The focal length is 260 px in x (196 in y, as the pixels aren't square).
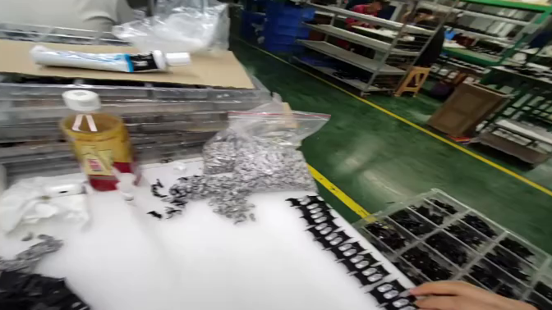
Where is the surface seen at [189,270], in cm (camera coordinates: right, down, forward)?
(-9.9, 17.7, 27.4)

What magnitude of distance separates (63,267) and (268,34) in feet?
15.898

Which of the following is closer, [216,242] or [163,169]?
[216,242]

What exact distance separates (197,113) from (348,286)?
0.399m

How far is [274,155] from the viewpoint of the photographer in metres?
0.410

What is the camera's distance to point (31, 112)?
0.343m

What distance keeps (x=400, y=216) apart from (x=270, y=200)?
462mm

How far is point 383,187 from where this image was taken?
70.94 inches

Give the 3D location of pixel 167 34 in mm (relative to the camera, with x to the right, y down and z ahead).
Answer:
(-201, -291, 519)

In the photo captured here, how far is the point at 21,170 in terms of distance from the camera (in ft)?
1.190

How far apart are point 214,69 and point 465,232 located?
808 millimetres

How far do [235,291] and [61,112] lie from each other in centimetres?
38.0

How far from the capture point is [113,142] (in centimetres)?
31.8

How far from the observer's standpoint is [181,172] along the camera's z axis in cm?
44.9

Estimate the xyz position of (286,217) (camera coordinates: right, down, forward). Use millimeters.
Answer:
(15, 123, 373)

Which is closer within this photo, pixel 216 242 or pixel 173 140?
pixel 216 242

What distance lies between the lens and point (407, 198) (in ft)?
5.610

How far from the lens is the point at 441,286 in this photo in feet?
0.938

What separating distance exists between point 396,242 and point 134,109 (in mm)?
644

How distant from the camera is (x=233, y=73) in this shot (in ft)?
1.594
